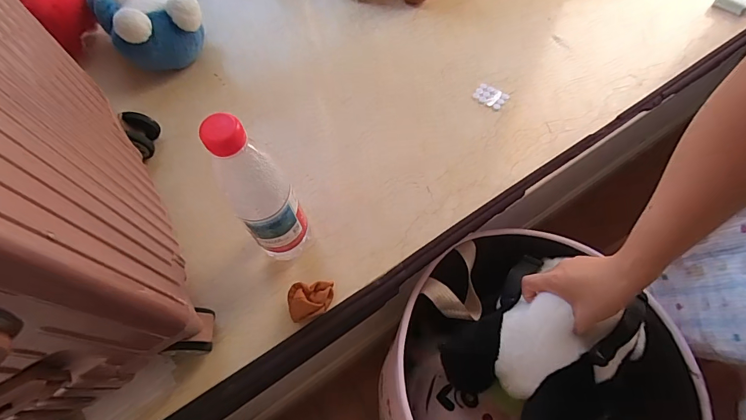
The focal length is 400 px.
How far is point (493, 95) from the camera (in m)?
0.60
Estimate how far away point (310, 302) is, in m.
0.44
